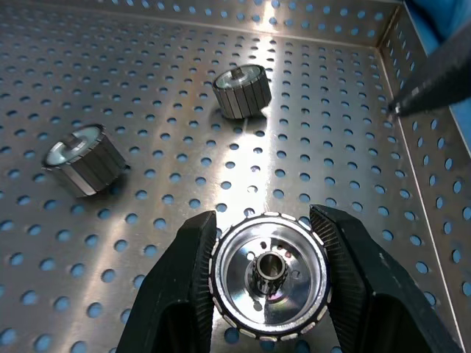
Operator: Depth of the metal roller @ (241, 88) from the viewer (cm)? Round it.
Robot: 20 centimeters
Operator: For a 5 centimeters opening, is the metal roller @ (241, 88) narrow enough? Write 1 for yes and 0 for no.
Robot: 1
